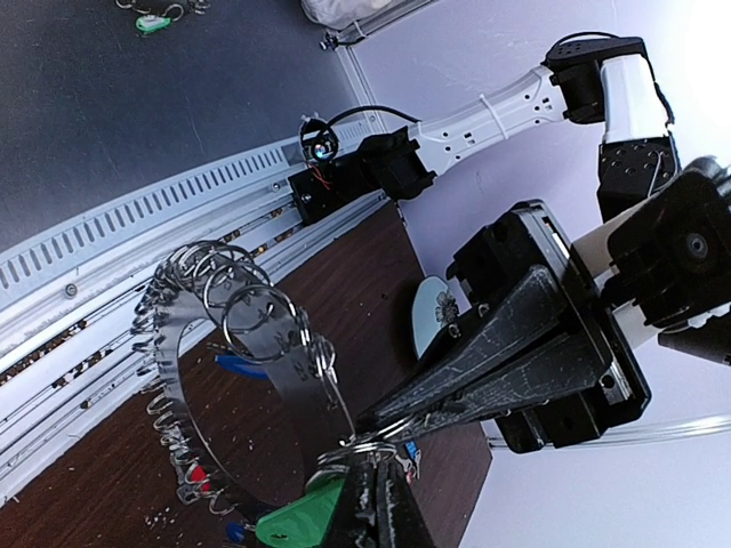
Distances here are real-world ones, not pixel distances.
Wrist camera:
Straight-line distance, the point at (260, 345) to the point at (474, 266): 9.6 centimeters.
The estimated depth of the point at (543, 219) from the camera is 14.1 centimeters.
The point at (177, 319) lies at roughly 16.5 centimeters from the camera.
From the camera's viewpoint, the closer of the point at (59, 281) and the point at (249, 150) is the point at (59, 281).
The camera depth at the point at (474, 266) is 16.7 centimeters.
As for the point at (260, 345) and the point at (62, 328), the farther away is the point at (62, 328).
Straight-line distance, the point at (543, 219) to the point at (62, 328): 34.0 centimeters.
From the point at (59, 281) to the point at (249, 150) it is 26.9 centimeters.
